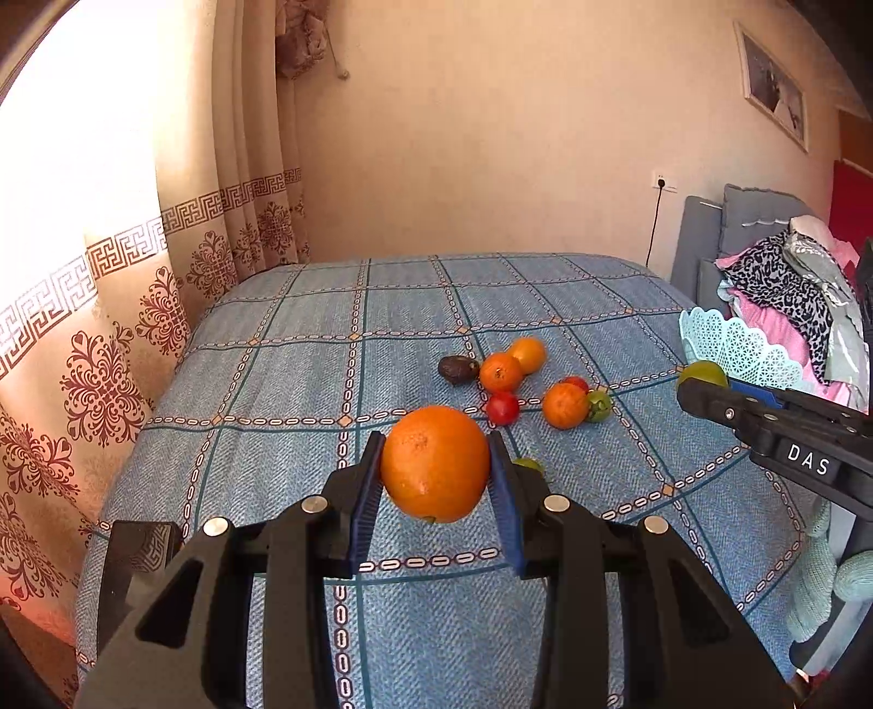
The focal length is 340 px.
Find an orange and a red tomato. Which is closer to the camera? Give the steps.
Orange: at (435, 454), depth ≈ 9.7 cm
Red tomato: at (501, 409), depth ≈ 26.8 cm
Comparison: 9.7 < 26.8
Closer to the camera: orange
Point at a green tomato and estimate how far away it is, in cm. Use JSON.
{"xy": [598, 400], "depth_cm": 26.3}
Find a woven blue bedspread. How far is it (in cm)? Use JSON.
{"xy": [307, 360], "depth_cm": 33.4}
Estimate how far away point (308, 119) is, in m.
0.89
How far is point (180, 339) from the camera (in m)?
0.38
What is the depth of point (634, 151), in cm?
103.2
